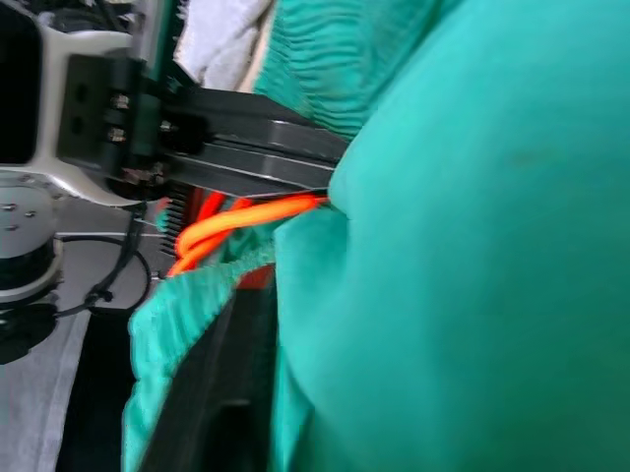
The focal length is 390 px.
closer to camera: the spot at pixel (308, 164) or the spot at pixel (42, 118)?
Answer:
spot at pixel (308, 164)
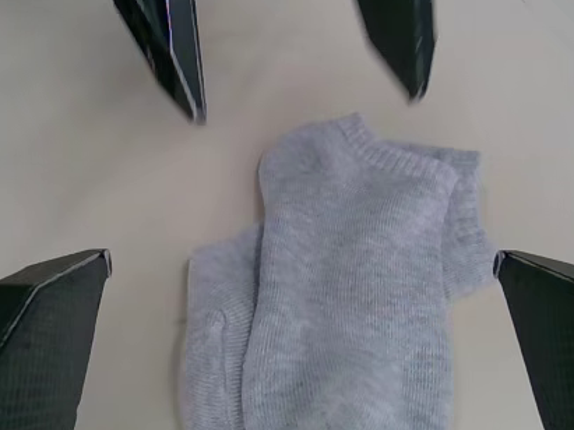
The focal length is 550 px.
closer to camera: the spot at pixel (321, 116) or the spot at pixel (428, 31)?
Answer:
spot at pixel (428, 31)
